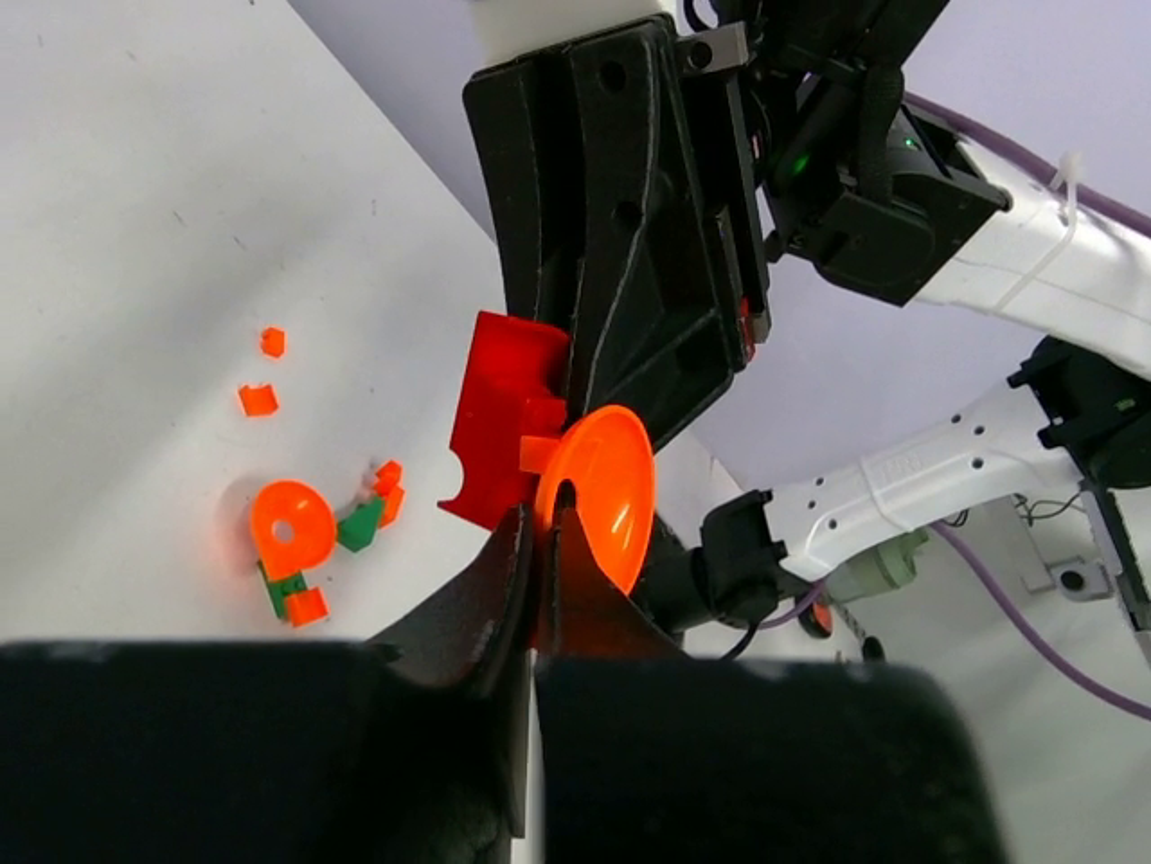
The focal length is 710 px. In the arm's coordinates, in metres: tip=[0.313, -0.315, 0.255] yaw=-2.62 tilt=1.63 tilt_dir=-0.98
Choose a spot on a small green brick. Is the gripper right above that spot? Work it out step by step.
Small green brick: pixel (356, 530)
Where the gripper would land: (87, 773)
Offset right in the image ≈ 0.071 m
Offset up in the image ≈ 0.148 m
Image right, in the arm's axes = (cos(yaw), sin(yaw)) = (cos(-2.62), sin(-2.62)) = (-0.867, -0.498)
Image up, in the arm's axes = (-sin(yaw), cos(yaw)) = (0.498, -0.867)
Move = offset right × image right + offset up × image up = 0.071 × (-0.867, -0.498) + 0.148 × (0.498, -0.867) = (0.012, -0.164) m
Goal = tip + move = (0.313, -0.315) + (0.012, -0.164) = (0.325, -0.479) m
Length of the move = √(0.012² + (-0.164)²) = 0.164 m
Lined up (within 0.02 m)? 0.164 ≥ 0.02, so no
